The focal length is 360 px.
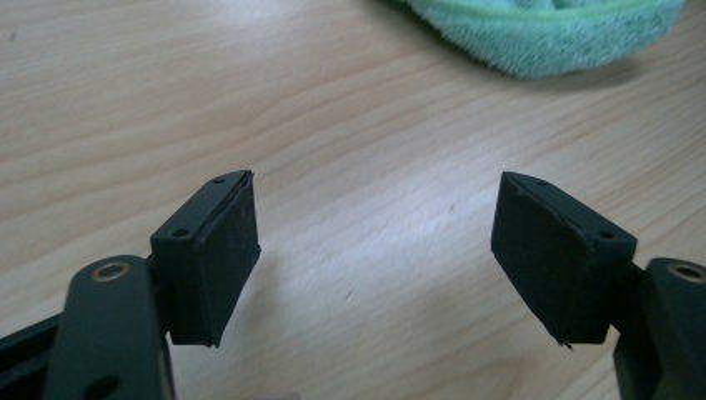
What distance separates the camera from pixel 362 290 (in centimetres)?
11.8

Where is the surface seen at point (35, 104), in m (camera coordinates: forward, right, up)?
(0.142, -0.125, 0.038)

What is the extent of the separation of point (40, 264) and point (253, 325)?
0.233 feet

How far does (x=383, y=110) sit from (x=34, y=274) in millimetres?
135

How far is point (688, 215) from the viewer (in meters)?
0.141

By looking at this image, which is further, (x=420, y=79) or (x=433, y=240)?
(x=420, y=79)

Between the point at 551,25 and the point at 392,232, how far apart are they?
0.376ft

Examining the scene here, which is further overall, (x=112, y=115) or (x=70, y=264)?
(x=112, y=115)

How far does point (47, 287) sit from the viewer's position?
4.34 inches

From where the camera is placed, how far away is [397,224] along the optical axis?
130 millimetres

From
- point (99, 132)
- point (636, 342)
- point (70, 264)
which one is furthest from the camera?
point (99, 132)

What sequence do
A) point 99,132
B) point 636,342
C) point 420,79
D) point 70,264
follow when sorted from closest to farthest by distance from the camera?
point 636,342
point 70,264
point 99,132
point 420,79

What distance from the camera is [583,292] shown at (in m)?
0.070

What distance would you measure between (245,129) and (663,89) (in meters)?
0.199

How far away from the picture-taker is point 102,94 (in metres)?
0.146

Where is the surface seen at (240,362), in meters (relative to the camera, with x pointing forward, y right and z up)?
(0.105, -0.032, -0.048)

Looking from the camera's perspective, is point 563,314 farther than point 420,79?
No

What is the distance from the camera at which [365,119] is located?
0.151m

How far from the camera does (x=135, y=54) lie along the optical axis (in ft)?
0.520

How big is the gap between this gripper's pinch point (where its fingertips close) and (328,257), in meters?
0.024

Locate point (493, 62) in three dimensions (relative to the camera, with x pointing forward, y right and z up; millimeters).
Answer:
(167, 66, 63)

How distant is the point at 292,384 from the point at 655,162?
0.556 feet

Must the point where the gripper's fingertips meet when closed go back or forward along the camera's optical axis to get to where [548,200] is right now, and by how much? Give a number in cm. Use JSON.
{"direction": "back", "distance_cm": 3.0}

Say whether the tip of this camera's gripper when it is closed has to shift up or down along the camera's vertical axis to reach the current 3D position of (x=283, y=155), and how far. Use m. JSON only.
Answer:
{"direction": "up", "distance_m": 0.023}

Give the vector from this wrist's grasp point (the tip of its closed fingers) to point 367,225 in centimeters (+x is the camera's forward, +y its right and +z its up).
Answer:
(1.6, -0.5, -0.3)

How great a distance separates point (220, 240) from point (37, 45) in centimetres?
15.4

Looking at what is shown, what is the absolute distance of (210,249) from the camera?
7.2cm
